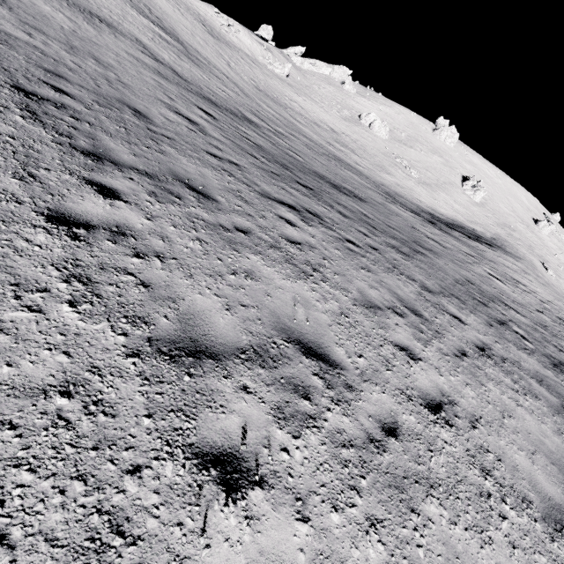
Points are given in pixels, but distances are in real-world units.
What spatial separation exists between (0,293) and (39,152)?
9.24ft

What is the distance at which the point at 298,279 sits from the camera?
5.22 m

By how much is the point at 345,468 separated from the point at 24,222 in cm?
435

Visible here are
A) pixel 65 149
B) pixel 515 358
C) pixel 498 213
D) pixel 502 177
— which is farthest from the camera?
pixel 502 177

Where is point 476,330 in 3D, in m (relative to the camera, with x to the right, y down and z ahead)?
(5.79, 1.46, 8.41)

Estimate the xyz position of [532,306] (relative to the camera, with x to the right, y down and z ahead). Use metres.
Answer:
(15.04, 1.45, 16.92)

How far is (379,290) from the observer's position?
684 cm

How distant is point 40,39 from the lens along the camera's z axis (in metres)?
8.30

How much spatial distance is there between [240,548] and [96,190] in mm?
4570

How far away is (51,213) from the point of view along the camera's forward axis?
3.38 meters

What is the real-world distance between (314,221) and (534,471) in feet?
22.8

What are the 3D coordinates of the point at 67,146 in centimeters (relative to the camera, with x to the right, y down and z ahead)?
(-351, -221, 461)

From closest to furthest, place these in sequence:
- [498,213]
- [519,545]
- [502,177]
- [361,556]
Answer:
[361,556], [519,545], [498,213], [502,177]

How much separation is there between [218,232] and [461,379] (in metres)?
5.56

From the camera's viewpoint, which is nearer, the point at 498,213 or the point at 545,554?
the point at 545,554

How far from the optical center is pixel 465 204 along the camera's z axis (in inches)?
2146

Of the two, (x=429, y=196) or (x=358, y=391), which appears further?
(x=429, y=196)

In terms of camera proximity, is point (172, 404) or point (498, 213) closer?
point (172, 404)

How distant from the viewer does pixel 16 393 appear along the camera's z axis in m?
2.01

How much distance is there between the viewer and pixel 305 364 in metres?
3.72

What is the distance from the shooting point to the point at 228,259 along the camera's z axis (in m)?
4.55

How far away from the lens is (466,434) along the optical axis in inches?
176

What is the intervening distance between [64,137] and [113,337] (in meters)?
4.23
